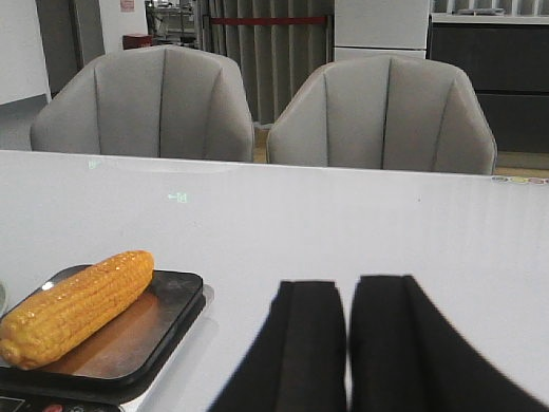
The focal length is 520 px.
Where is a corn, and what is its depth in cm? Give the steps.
Pixel: (61, 315)
Opposite edges: (59, 282), (94, 331)
Size in pixels = sqrt((94 - 59)**2 + (331 - 282)**2) = 60 px
Physical size ~ 4.4 cm
Distance = focal length * physical size / size in pixels = 520 * 4.4 / 60 = 38.1 cm
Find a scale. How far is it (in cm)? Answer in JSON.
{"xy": [86, 396], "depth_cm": 34.7}
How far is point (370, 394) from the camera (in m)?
0.083
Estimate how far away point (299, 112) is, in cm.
113.0
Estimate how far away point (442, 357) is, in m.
0.087
